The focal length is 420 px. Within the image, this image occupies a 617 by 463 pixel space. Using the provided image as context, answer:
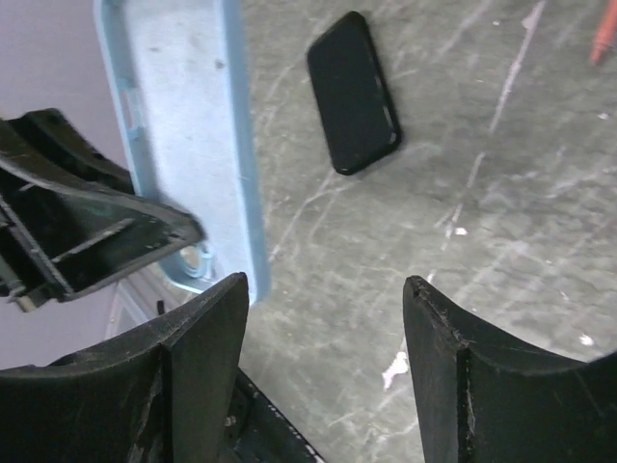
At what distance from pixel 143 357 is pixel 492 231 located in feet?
0.921

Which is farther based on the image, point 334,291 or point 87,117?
point 87,117

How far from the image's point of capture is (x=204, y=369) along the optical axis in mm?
103

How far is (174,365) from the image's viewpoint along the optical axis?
0.276 ft

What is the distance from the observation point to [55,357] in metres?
0.731

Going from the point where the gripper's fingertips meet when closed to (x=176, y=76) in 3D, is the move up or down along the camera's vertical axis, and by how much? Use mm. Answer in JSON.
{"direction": "up", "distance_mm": 88}

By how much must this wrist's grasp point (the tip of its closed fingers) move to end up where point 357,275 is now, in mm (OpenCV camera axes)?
(40, 23, 239)

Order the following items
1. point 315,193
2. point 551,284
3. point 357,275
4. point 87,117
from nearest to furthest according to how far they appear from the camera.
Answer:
point 551,284
point 357,275
point 315,193
point 87,117

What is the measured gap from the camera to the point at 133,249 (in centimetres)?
23.1

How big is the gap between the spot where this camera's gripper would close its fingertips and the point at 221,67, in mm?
102

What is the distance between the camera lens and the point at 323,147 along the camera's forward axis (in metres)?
0.430

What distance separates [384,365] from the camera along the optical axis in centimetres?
36.2

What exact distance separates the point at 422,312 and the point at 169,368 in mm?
61

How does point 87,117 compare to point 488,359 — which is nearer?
point 488,359

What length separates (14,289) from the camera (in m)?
0.228

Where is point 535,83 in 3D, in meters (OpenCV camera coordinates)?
(0.163, -0.106, 0.286)

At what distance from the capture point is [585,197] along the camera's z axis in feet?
0.850

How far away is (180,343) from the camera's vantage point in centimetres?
8.8

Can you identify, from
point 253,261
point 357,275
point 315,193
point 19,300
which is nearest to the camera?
point 253,261

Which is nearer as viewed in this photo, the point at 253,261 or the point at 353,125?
the point at 253,261

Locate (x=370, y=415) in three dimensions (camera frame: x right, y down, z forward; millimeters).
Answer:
(56, 163, 369)

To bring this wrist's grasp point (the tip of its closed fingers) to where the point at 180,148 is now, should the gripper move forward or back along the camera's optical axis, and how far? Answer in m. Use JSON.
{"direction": "forward", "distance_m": 0.059}

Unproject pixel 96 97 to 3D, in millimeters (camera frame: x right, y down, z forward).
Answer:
(-299, -190, 615)

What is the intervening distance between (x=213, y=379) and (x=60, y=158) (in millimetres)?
190

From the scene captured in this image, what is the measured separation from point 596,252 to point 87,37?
0.641 m

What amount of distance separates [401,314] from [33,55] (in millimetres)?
554

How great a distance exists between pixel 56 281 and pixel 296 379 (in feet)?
0.888
